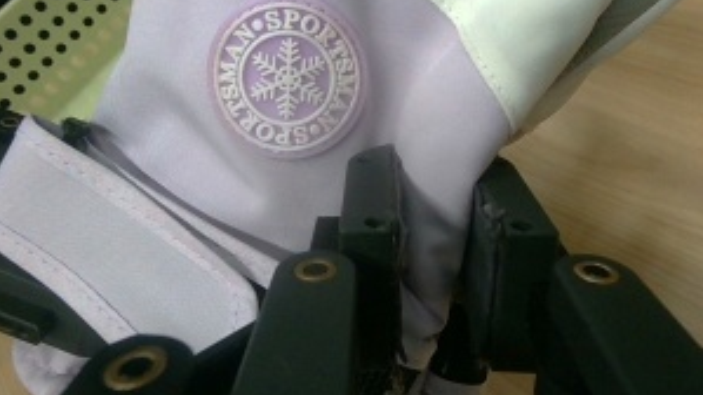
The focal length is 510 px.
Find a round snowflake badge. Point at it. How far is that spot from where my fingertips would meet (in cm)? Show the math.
Where the fingertips would meet: at (415, 198), depth ≈ 11.2 cm
Round snowflake badge: at (288, 78), depth ≈ 9.1 cm
Forward = object depth - fingertip depth = 9.1 - 11.2 = -2.1 cm
Right of the fingertips ≈ -2.4 cm
Down from the fingertips ≈ -2.2 cm
Straight-line distance = √(forward² + right² + down²) = √((-2.1)² + (-2.4)² + (-2.2)²) = 3.9 cm
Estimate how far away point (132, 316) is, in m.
0.10
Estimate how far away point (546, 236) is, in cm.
7.4
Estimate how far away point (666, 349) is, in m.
0.06
